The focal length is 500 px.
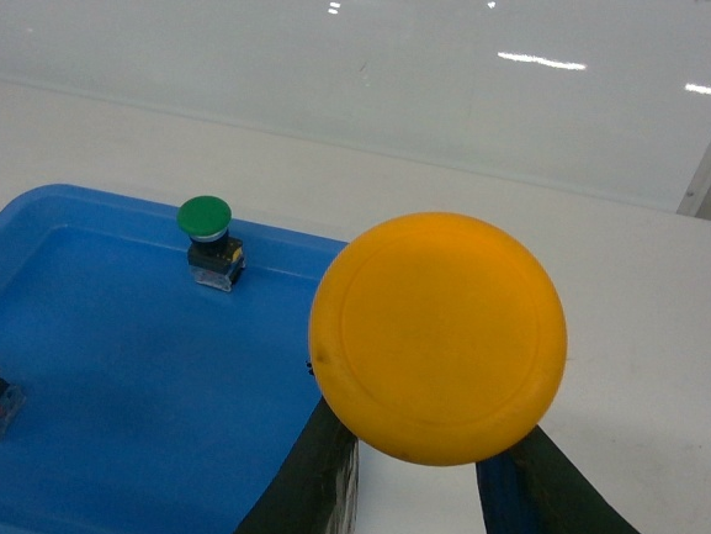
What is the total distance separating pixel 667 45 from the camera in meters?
0.453

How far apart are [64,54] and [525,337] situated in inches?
25.93

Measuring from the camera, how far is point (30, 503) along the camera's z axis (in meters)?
0.296

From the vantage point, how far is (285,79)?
20.93 inches

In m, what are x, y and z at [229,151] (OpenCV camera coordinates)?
(-0.131, -0.121, 0.521)

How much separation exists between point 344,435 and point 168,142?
0.513 metres

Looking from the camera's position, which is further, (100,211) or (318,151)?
(318,151)

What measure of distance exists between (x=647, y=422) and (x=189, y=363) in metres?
0.340

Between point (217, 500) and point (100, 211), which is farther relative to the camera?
point (100, 211)

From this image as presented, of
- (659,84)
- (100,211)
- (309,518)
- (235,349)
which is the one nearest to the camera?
(309,518)

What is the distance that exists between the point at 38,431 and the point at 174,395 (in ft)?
0.280

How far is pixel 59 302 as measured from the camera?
0.390m

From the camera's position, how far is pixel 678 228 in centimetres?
48.7

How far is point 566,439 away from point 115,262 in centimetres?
38.0

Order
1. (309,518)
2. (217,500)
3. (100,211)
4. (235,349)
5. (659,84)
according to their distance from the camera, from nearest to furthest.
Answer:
1. (309,518)
2. (217,500)
3. (235,349)
4. (100,211)
5. (659,84)

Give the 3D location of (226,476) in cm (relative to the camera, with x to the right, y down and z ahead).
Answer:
(-8.2, 13.4, 31.2)

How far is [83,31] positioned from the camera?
54.7 cm

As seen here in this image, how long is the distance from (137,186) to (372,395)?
0.472 metres

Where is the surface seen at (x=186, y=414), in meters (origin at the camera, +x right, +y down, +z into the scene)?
(-0.115, 0.101, 0.337)

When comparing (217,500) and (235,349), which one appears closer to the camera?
(217,500)

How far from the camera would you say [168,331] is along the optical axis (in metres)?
0.376

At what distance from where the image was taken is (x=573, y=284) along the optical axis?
435 millimetres

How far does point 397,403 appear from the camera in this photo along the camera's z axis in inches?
2.58
